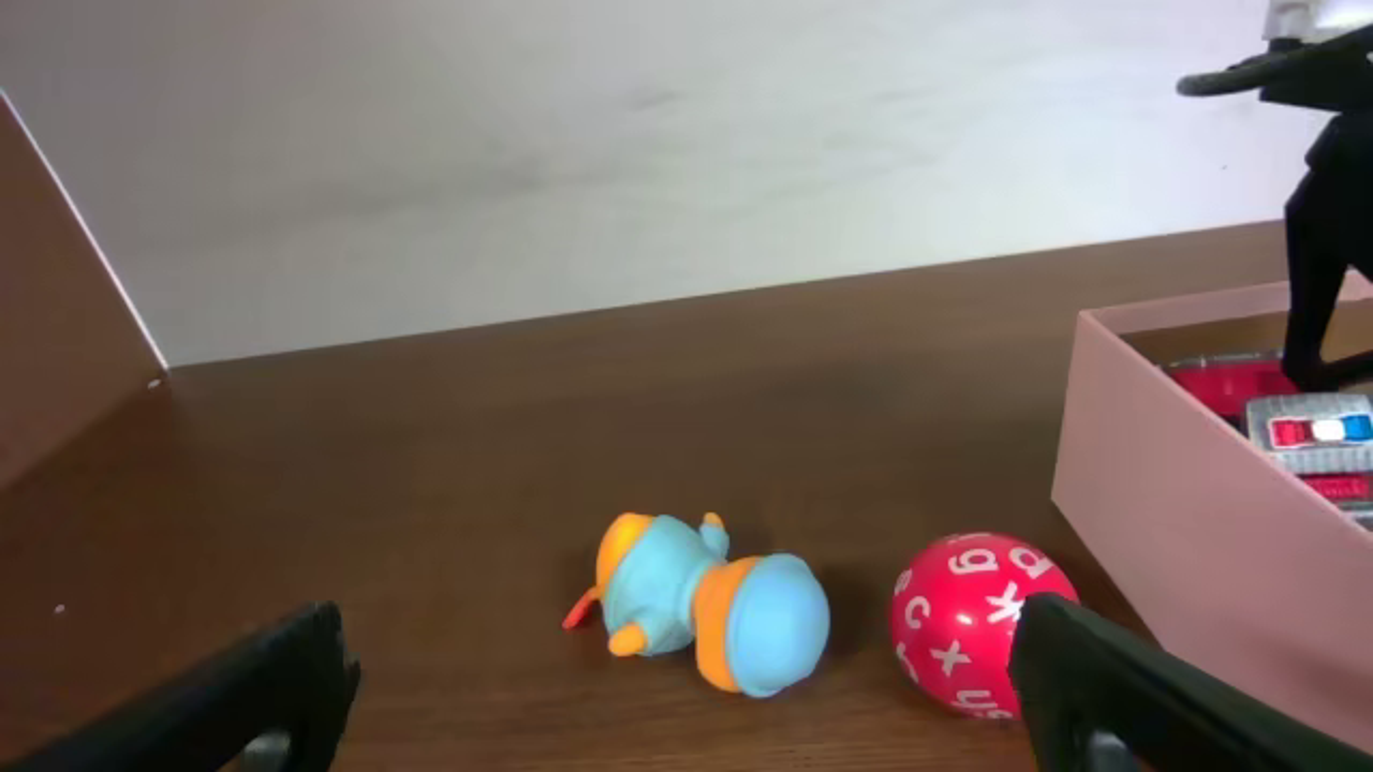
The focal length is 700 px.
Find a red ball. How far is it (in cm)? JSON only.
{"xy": [966, 586], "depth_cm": 23.7}
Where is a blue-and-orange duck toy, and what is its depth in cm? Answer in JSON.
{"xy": [678, 597], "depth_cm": 28.1}
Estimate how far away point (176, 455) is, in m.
0.518
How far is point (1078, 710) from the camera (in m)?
0.081
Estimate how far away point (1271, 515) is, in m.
0.201
